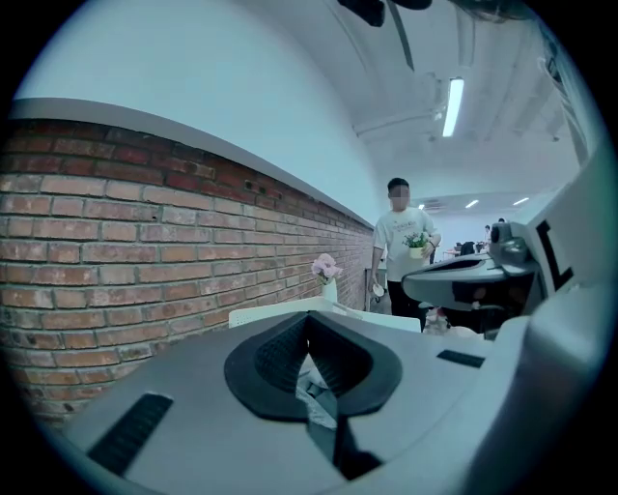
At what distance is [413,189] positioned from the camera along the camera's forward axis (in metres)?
2.787

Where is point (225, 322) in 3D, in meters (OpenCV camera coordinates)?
(-0.308, 0.299, 0.467)

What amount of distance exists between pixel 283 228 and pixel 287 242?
0.250 feet

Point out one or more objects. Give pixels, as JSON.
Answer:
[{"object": "strip light", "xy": [452, 104]}]

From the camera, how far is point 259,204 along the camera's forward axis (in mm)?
631

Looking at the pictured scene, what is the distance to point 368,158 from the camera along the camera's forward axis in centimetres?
244.9

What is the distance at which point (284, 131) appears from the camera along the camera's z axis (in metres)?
0.574

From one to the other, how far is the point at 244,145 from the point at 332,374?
1.911 feet

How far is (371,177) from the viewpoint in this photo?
2.418 m

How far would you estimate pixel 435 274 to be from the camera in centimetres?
11.1

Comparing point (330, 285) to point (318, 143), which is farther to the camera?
point (318, 143)

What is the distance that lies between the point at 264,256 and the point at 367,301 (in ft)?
6.967

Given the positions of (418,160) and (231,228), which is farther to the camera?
(418,160)

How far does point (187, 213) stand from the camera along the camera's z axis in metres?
0.389

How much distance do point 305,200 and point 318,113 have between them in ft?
2.304

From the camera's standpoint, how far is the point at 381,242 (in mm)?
1219

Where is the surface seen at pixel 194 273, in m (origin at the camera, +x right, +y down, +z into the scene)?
(-0.368, 0.097, 0.401)

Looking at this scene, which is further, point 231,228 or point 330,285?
point 330,285
